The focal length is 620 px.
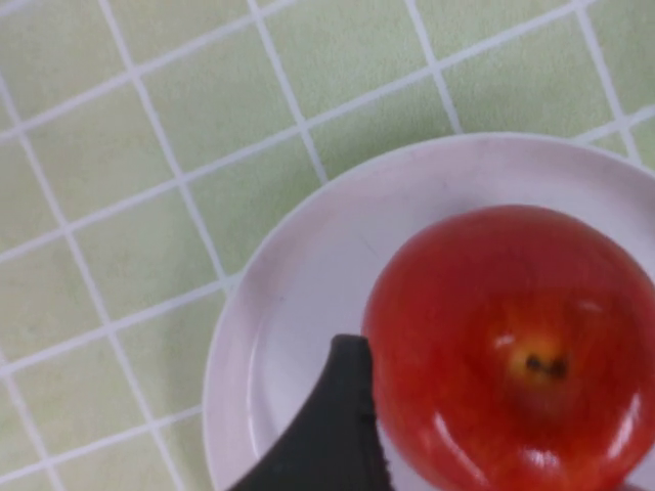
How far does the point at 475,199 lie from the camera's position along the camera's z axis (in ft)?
0.695

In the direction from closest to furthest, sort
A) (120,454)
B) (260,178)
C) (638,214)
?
1. (638,214)
2. (260,178)
3. (120,454)

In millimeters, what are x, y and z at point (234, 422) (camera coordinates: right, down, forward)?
(-32, 62, 226)

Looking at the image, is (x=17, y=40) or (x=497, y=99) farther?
(x=17, y=40)

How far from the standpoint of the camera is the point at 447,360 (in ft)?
0.479

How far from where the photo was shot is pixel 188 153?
9.12 inches

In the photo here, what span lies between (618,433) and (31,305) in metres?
0.214

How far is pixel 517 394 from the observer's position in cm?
14.3

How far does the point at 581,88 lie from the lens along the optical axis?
206mm

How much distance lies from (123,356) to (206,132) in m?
0.094

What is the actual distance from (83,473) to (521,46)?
0.761 feet

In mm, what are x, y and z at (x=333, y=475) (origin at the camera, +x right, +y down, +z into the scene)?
(1, 24, 67)

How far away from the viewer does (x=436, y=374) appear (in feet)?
0.481

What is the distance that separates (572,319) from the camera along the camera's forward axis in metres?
0.141

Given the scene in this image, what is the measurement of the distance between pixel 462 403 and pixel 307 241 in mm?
91

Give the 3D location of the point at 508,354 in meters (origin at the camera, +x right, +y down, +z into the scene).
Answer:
(0.042, 0.023, 0.143)

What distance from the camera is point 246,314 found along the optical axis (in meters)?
0.218

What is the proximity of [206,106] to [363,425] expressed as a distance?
174mm

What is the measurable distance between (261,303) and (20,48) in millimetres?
136

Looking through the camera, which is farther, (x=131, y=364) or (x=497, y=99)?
(x=131, y=364)

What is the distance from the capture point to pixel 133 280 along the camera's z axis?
24.1 centimetres

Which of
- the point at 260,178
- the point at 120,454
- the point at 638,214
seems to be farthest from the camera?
the point at 120,454

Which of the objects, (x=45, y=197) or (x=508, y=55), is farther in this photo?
(x=45, y=197)
